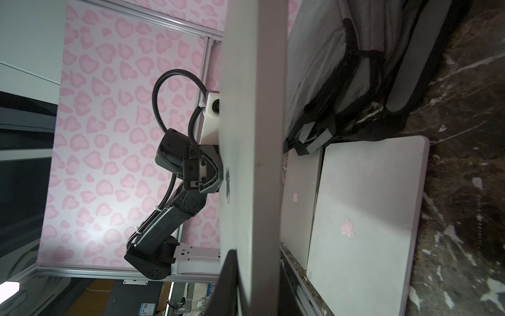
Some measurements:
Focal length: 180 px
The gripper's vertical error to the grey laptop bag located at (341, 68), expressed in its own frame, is 8.1 cm up.
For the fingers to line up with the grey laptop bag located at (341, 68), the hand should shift 14.6 cm to the right.
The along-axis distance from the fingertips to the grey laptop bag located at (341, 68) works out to 25.8 cm.
